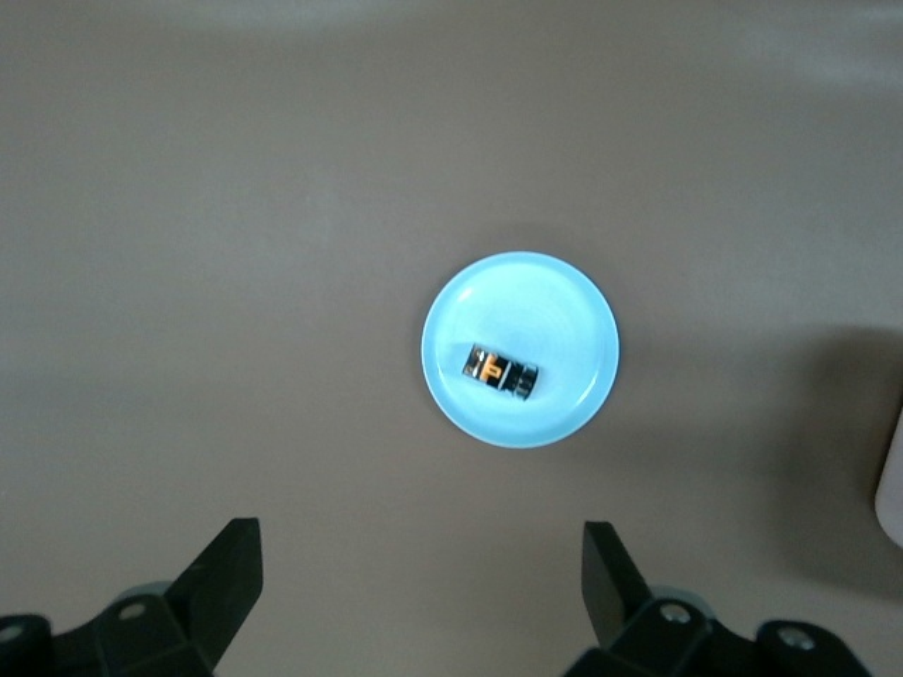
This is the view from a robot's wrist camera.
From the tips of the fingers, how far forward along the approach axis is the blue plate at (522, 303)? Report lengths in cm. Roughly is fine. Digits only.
37

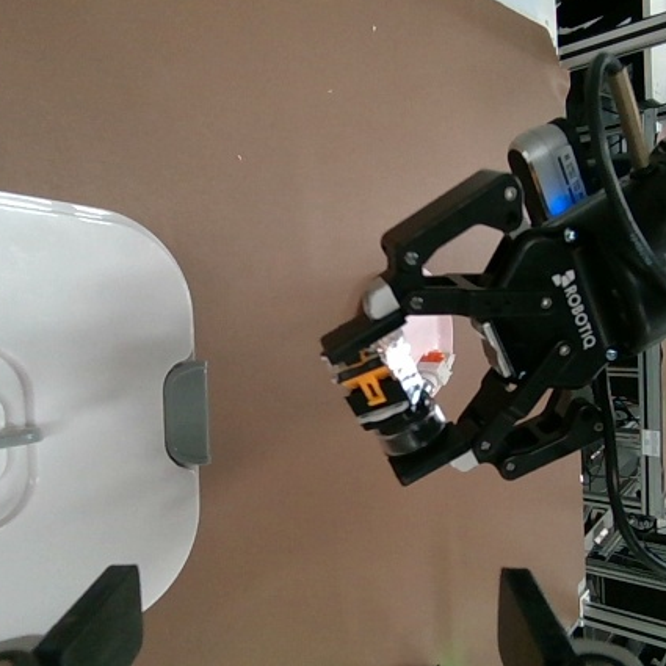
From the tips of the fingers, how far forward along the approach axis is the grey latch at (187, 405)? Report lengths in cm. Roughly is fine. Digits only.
20

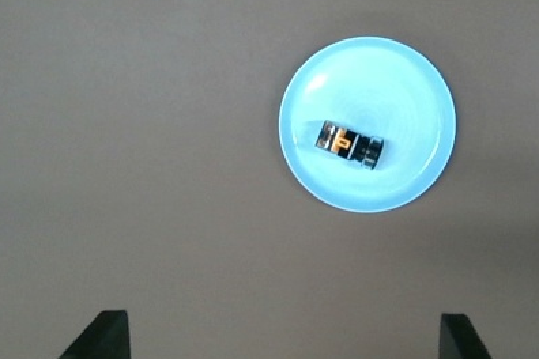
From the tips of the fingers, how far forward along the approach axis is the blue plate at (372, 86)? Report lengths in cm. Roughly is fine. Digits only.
42

